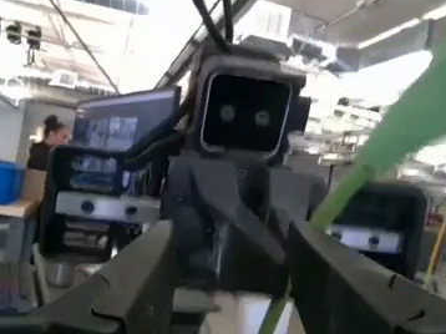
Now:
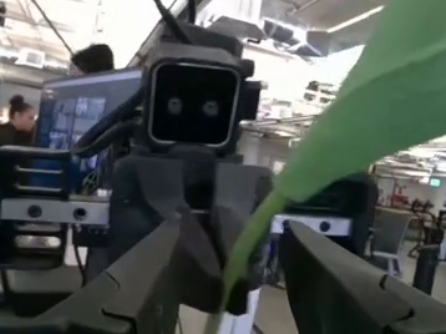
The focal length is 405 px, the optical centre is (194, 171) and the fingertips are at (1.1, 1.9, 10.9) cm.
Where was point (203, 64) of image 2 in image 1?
[255, 73]
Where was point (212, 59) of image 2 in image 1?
[264, 68]
